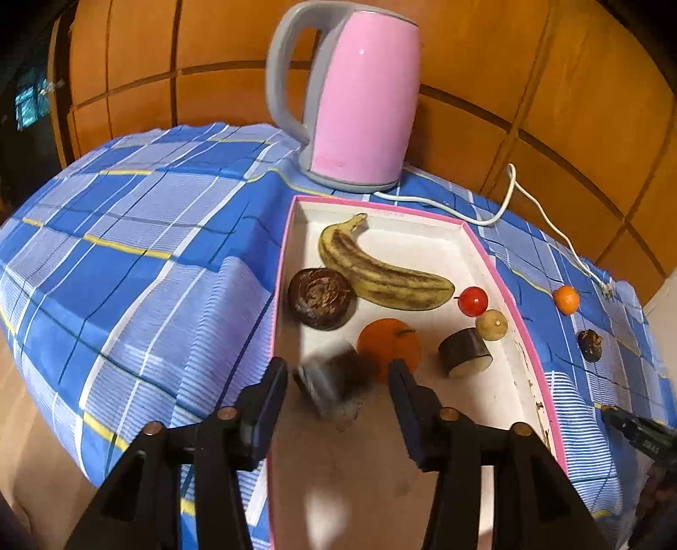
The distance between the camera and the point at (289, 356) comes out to 0.154 meters.
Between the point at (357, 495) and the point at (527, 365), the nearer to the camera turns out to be the point at (357, 495).
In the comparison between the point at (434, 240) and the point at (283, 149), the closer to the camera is the point at (434, 240).
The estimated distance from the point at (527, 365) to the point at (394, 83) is 0.300 meters.
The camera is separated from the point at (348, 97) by 0.218 meters.
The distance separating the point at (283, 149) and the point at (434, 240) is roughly 0.253 meters.
